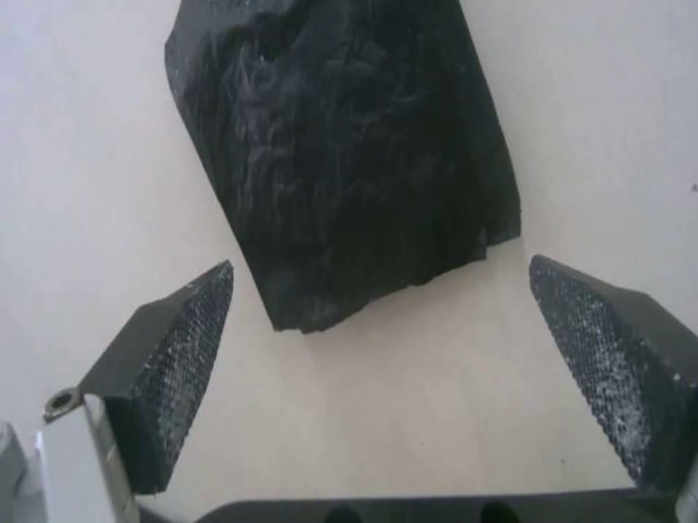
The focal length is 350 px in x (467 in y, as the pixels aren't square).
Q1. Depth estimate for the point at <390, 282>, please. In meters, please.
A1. 0.414 meters.

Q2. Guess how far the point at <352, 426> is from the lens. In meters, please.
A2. 0.604 meters.

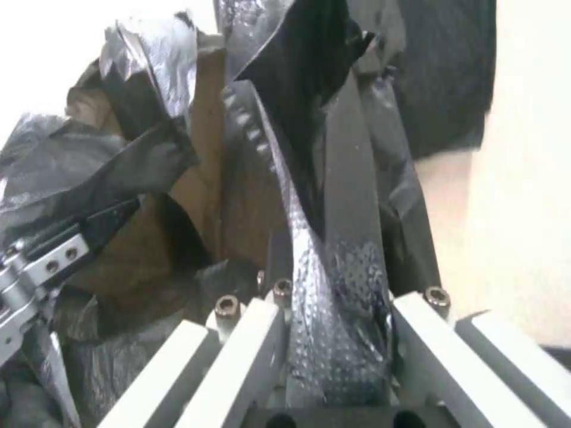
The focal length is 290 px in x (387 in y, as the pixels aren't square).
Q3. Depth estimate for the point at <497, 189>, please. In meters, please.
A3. 0.407 meters.

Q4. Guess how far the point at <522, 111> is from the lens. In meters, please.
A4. 0.350 meters.

